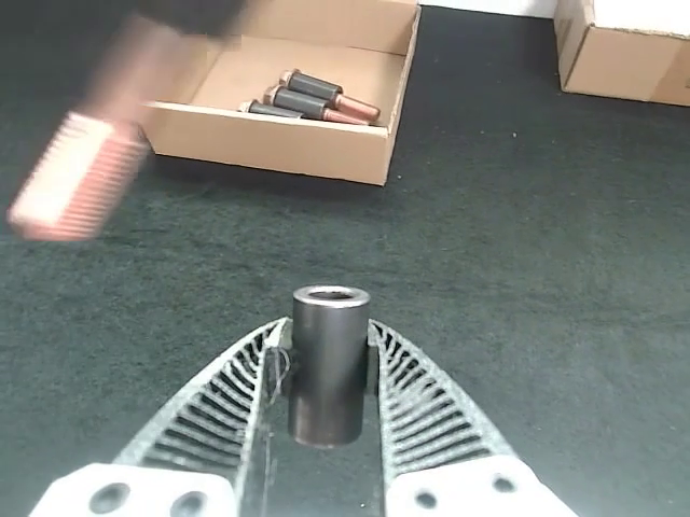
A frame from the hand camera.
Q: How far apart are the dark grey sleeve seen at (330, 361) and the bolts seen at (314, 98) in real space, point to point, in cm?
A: roughly 25.7 centimeters
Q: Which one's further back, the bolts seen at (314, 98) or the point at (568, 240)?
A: the bolts seen at (314, 98)
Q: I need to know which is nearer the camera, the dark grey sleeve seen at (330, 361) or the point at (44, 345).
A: the dark grey sleeve seen at (330, 361)
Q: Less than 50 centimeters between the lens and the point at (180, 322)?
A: yes
